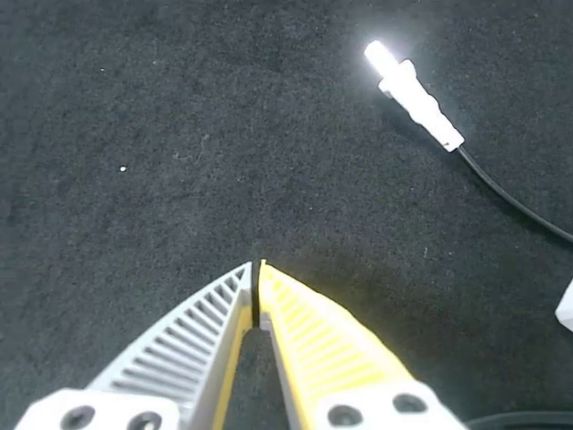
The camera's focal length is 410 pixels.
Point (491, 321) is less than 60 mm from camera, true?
No
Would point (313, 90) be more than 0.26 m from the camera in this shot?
No
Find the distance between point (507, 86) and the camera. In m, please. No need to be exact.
The camera is 0.17 m from point (507, 86).
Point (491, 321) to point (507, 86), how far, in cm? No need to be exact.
About 10 cm apart.
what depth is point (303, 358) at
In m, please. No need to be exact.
The camera is 0.09 m from point (303, 358).
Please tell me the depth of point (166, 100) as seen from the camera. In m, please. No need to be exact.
0.18 m from the camera.
